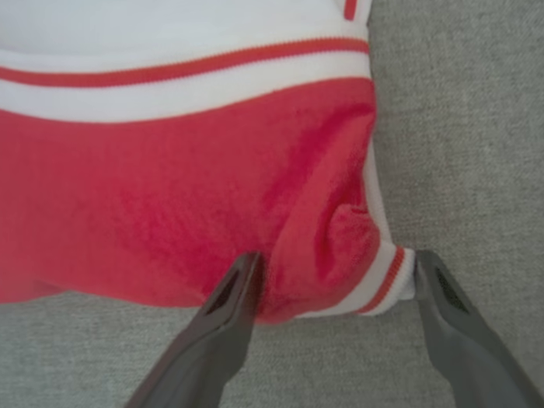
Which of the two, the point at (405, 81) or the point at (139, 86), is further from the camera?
the point at (139, 86)
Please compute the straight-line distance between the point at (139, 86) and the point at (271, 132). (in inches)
1.7 inches
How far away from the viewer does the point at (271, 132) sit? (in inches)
4.2 inches
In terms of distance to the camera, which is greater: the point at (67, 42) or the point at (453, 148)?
the point at (67, 42)
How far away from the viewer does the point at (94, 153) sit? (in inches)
5.0 inches
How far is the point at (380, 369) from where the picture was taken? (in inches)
3.8 inches
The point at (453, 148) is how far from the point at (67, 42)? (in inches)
4.8 inches
